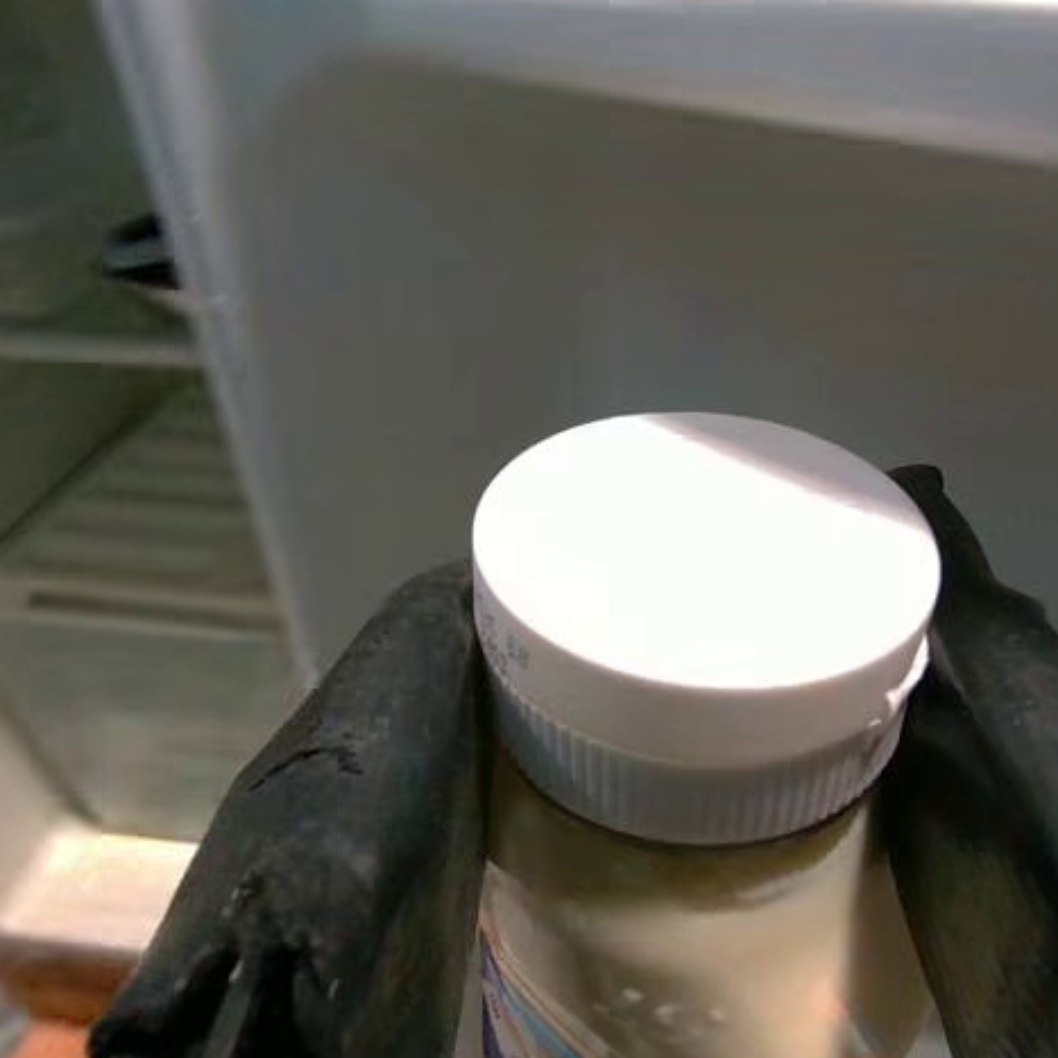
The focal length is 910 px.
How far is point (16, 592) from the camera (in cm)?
53.9
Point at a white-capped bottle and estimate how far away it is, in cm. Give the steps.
Location: (707, 587)
Edges: (508, 751), (891, 751)
Apparent size = 891 - 508 = 383 px
Real size: about 2.9 cm
Depth = focal length * real size / apparent size = 910 * 2.9 / 383 = 6.9 cm
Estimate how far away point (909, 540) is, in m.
0.070
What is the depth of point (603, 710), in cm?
6.2
